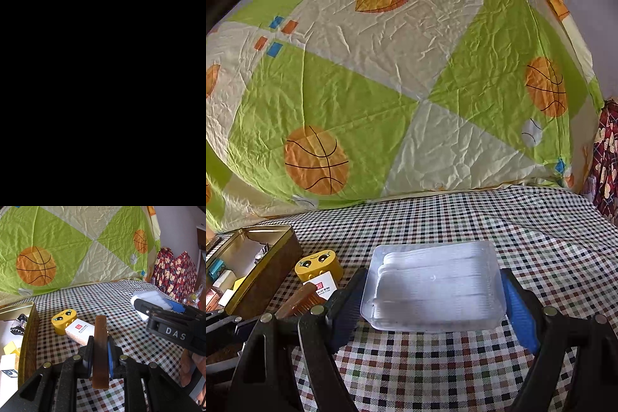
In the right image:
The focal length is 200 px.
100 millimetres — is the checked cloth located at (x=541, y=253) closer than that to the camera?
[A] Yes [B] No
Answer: B
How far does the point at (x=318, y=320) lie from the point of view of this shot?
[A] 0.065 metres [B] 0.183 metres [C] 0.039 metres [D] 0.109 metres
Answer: A
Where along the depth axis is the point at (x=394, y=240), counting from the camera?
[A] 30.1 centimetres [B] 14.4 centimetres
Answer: A
